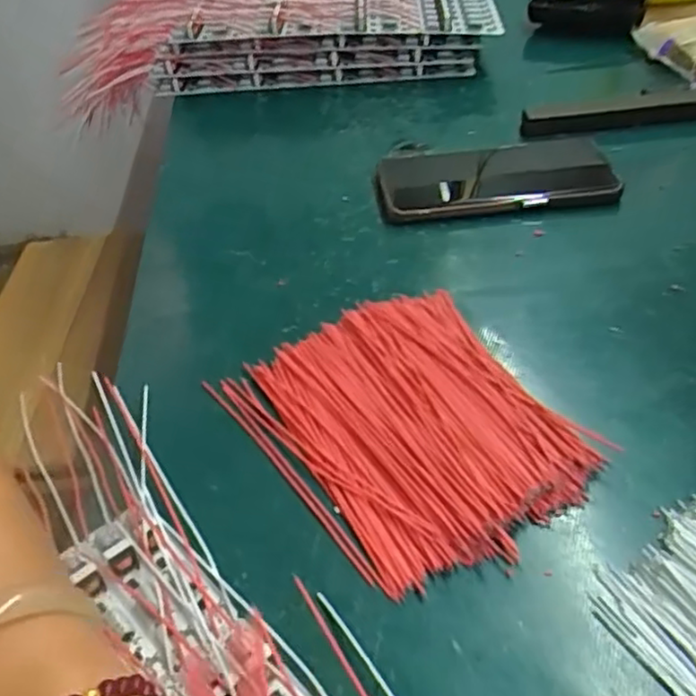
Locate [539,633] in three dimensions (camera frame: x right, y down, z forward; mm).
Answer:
(74, 111, 268)

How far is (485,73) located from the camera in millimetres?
612

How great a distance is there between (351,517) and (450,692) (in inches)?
3.22

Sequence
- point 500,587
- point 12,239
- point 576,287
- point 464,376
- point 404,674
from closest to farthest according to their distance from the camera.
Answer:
point 404,674 < point 500,587 < point 464,376 < point 576,287 < point 12,239

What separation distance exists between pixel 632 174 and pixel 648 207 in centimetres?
4.1

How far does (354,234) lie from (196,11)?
0.31m

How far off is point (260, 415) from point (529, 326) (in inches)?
6.34

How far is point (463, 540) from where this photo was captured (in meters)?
0.29

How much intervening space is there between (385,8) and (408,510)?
0.50m

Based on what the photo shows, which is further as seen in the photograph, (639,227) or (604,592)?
(639,227)

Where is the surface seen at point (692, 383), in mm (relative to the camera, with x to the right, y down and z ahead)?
(175, 18, 351)

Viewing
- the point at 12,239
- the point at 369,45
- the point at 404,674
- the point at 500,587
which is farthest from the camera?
the point at 12,239

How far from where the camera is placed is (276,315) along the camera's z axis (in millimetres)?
406

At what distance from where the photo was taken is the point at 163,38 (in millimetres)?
621

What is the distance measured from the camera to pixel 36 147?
4.679ft

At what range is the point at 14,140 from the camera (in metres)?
1.42

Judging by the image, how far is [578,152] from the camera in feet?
1.68

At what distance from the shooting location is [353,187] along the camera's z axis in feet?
1.64

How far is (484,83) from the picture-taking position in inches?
23.45

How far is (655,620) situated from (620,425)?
10.5 centimetres

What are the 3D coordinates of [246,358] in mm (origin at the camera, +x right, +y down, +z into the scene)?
(-56, 6, 378)

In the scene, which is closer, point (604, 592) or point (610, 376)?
point (604, 592)

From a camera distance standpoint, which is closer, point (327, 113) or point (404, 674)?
point (404, 674)
